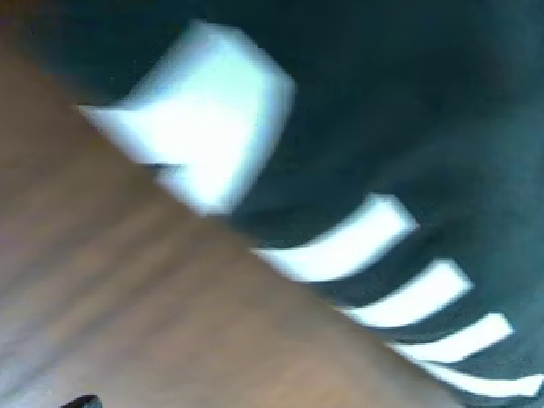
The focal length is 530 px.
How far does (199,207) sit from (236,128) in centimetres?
4.9

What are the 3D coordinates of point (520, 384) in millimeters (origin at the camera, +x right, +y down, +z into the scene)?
(86, 63, 168)

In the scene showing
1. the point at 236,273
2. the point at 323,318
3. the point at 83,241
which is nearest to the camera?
the point at 83,241

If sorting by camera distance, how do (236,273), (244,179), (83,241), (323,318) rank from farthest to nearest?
(323,318)
(236,273)
(83,241)
(244,179)

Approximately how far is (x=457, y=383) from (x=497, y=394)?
17 mm

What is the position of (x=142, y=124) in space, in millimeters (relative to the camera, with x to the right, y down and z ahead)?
(-22, -14, 100)

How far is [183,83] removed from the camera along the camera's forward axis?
0.10 meters

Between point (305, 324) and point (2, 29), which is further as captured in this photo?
point (305, 324)

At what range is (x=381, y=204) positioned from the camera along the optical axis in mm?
120

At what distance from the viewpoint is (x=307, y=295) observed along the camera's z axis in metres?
0.17

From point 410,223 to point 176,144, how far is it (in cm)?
5.8

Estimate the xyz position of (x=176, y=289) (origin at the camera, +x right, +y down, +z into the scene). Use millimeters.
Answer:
(-26, 24, 153)

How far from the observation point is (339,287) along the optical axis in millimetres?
130

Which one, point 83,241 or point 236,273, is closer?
point 83,241

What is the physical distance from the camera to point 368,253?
0.407ft

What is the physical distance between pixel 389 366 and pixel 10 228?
0.14 meters

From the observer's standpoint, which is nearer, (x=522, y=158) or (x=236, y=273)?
(x=522, y=158)

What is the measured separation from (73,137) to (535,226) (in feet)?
0.41

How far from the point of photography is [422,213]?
0.12 metres

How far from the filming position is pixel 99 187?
135mm

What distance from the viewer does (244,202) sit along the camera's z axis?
0.11m

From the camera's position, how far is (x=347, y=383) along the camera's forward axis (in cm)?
19.6

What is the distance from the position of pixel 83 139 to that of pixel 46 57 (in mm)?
19
